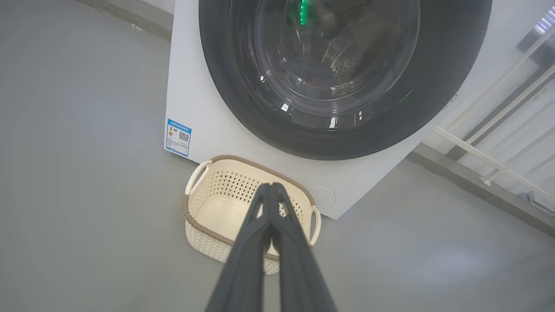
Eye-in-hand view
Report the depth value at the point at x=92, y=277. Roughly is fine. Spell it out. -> Thirty-five centimetres.
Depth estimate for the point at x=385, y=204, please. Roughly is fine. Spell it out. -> Eighty-seven centimetres.
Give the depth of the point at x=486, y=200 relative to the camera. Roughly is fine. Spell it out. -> One hundred thirty-five centimetres.
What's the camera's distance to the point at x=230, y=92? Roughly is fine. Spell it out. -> Forty-three centimetres.
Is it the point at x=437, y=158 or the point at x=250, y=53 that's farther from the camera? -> The point at x=437, y=158.
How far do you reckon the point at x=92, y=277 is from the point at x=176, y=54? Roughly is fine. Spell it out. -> Forty-four centimetres.
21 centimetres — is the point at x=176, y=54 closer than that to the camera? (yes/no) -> No.
